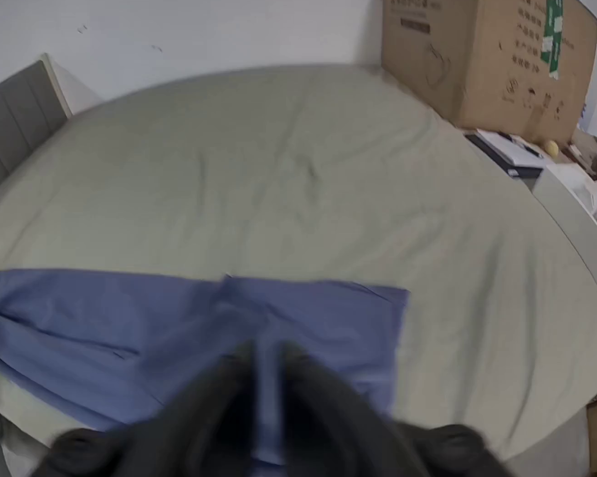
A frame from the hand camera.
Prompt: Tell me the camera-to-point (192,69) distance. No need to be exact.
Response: Roughly 874 millimeters.

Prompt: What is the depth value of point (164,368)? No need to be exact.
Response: Roughly 186 millimeters.

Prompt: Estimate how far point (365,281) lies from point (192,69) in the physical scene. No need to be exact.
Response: Roughly 1091 millimeters.

